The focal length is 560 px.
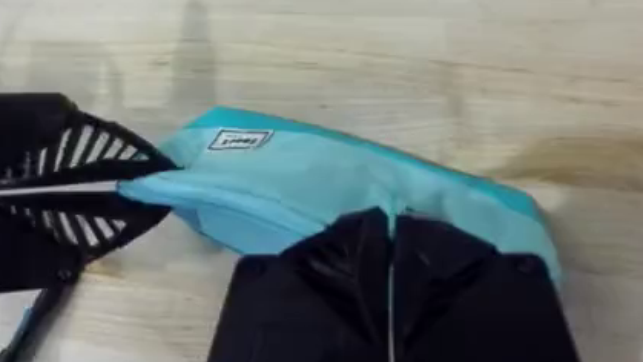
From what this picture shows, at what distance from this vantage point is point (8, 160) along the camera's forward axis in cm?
25.6

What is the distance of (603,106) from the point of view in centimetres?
28.9

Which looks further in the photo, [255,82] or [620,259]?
[255,82]

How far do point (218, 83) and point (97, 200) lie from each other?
12.6cm

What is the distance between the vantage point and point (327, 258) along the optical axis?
0.156m

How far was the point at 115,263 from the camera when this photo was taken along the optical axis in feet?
1.286

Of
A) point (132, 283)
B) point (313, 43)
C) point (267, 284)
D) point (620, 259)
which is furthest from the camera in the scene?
point (132, 283)

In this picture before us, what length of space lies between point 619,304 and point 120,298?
308 millimetres

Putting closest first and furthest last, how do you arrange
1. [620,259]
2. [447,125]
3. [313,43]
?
[620,259] → [447,125] → [313,43]

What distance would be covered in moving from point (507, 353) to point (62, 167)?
8.86 inches

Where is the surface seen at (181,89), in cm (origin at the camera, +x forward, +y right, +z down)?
(38.4, -9.1, -6.0)

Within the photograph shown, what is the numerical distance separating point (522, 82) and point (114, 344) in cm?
30.9

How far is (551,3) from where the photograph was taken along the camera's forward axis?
30.2cm

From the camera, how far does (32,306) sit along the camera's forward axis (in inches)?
15.82

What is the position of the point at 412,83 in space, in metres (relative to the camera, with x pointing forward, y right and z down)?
(0.328, 0.054, -0.058)

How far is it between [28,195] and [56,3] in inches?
8.51

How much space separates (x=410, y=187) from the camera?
0.837 feet

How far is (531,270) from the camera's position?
0.457ft

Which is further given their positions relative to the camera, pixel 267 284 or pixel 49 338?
pixel 49 338

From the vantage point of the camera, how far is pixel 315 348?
124mm

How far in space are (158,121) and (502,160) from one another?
22.6cm

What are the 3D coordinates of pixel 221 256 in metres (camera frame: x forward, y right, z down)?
(0.364, -0.062, 0.048)

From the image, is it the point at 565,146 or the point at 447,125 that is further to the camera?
the point at 447,125
